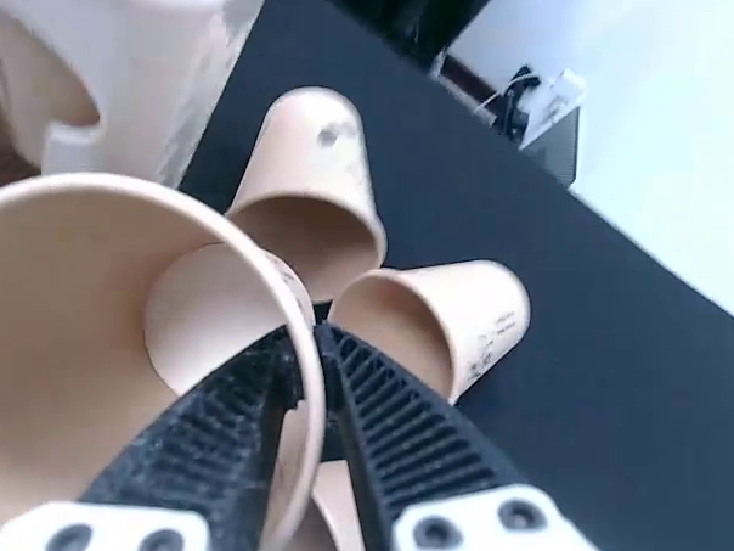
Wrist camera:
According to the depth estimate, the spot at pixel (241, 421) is ten centimetres from the camera.
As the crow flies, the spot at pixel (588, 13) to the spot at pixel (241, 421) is one hundred forty-seven centimetres.
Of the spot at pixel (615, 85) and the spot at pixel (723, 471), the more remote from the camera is the spot at pixel (615, 85).
